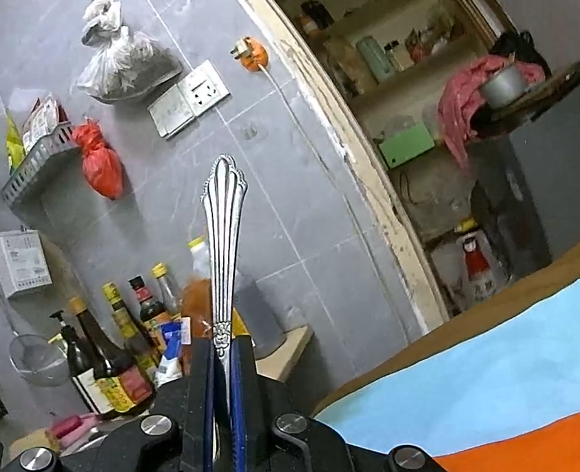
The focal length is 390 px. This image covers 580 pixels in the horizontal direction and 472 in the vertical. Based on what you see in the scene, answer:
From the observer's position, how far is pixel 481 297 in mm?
1477

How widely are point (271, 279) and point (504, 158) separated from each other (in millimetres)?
765

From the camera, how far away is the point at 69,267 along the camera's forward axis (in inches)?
34.45

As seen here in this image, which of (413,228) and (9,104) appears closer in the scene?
(413,228)

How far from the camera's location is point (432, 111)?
1814mm

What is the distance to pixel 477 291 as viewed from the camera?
1.487m

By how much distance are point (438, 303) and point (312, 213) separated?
29.6 centimetres

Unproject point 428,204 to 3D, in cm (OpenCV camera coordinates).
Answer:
(69.3, -15.7, 182.7)

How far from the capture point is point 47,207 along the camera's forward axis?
892mm

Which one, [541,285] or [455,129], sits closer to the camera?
[541,285]

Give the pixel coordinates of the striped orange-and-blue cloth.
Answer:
(557, 392)

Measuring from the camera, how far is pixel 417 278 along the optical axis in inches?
26.88

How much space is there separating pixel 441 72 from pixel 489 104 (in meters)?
0.647

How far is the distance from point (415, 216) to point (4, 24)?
189.9cm

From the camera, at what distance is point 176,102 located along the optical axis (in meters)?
0.717

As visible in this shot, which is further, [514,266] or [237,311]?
[514,266]

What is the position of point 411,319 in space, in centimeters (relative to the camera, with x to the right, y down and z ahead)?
(23.4, 15.2, 69.4)

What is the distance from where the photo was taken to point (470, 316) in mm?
400
